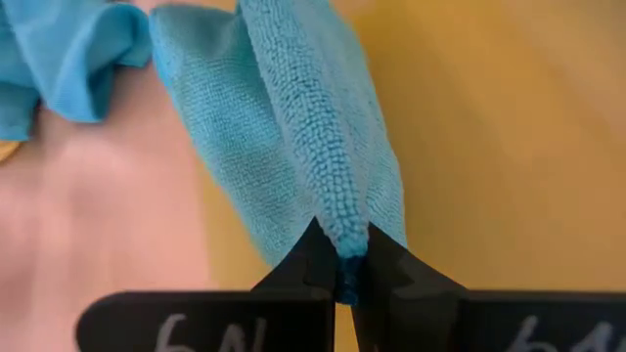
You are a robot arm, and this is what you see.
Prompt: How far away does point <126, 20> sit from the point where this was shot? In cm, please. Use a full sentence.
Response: The depth of point <126, 20> is 31.6 centimeters.

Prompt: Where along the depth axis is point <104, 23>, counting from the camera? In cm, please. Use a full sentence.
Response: The depth at point <104, 23> is 30.6 centimeters.

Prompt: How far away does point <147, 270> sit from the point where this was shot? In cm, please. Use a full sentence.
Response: The range from the camera to point <147, 270> is 23.6 centimeters.

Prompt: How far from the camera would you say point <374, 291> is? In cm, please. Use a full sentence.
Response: The camera's distance to point <374, 291> comes out to 6.9 centimeters.

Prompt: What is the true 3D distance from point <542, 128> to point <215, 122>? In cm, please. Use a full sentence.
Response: The straight-line distance between point <542, 128> and point <215, 122> is 15.9 centimeters.

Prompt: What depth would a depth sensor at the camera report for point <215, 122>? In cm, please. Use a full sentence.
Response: Seen from the camera, point <215, 122> lies at a depth of 15.9 centimeters.

